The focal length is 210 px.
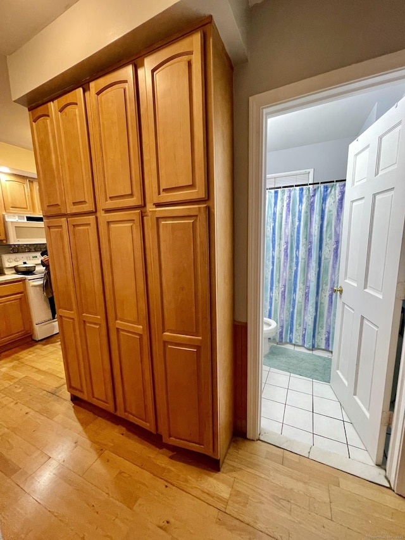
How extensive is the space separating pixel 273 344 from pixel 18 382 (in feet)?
9.37

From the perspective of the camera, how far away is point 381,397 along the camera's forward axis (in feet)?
4.04

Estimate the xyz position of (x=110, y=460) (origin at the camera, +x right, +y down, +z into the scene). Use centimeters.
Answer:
(-59, 122, 136)

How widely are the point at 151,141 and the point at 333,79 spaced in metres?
0.93

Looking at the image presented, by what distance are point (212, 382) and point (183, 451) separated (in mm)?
656

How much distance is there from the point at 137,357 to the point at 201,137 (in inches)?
51.8

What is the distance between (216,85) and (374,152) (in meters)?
1.11

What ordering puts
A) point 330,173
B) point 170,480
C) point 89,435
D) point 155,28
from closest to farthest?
point 155,28
point 170,480
point 89,435
point 330,173

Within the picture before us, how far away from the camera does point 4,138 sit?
8.11ft

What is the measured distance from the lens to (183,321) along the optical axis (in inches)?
45.7

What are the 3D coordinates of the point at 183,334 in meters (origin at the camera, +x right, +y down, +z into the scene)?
(-0.10, 0.36, 1.17)

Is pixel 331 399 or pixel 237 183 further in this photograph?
pixel 331 399

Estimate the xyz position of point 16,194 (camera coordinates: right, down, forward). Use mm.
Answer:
(-2584, -1048, 2945)

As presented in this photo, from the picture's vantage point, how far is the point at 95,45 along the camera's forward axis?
3.59 feet

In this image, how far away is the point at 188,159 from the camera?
40.0 inches

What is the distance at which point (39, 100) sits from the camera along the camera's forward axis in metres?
1.50

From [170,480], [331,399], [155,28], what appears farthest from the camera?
[331,399]

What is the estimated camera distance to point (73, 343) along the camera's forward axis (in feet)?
5.49

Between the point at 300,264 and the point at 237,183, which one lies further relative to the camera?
the point at 300,264

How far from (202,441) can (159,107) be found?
72.8 inches

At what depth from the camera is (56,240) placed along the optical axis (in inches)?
61.8

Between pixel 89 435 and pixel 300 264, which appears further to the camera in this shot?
pixel 300 264

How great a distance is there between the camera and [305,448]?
1.41 metres
